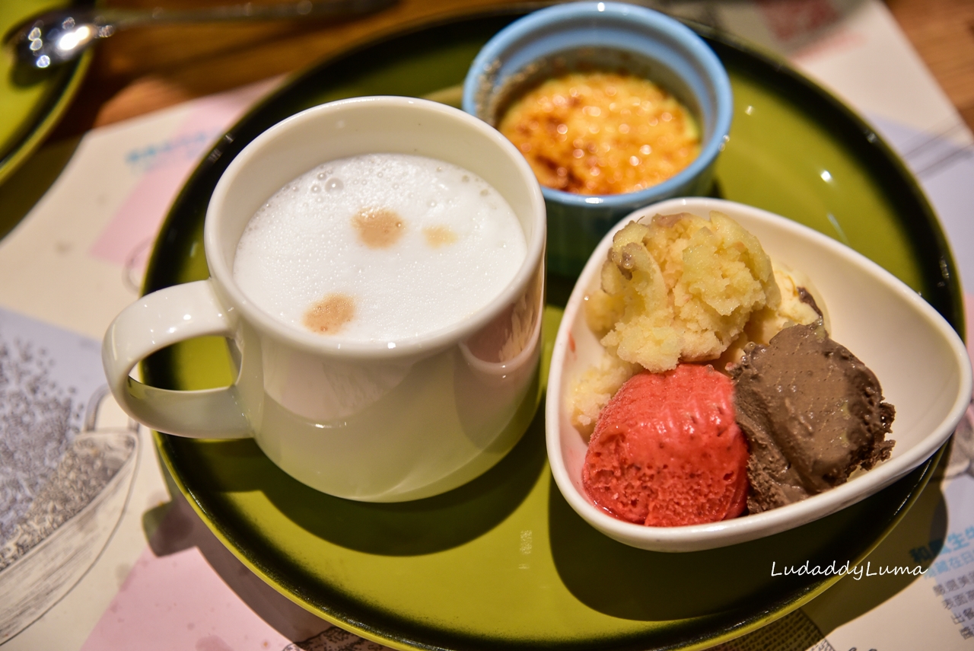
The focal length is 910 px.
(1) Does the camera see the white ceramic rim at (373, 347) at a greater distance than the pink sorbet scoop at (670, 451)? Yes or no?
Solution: No
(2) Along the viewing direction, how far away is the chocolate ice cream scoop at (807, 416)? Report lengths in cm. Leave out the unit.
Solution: 21.8
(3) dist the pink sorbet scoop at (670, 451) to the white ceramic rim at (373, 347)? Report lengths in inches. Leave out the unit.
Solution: 3.2
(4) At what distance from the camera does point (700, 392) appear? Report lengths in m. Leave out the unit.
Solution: 0.232
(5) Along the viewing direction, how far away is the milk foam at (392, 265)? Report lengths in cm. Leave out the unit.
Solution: 22.9
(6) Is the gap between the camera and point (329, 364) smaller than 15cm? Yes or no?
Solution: No
